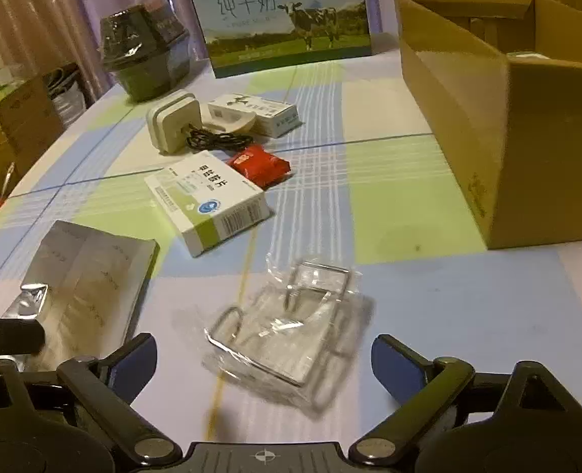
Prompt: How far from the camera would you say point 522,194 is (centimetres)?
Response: Approximately 20.0 centimetres.

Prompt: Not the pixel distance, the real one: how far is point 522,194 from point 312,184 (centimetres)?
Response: 17.8 centimetres

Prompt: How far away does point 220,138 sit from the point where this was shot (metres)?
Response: 0.397 metres, roughly.

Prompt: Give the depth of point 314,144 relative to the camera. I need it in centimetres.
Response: I'd say 37.9 centimetres.

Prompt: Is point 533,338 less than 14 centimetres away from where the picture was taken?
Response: no

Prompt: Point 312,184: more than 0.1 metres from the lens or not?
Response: yes

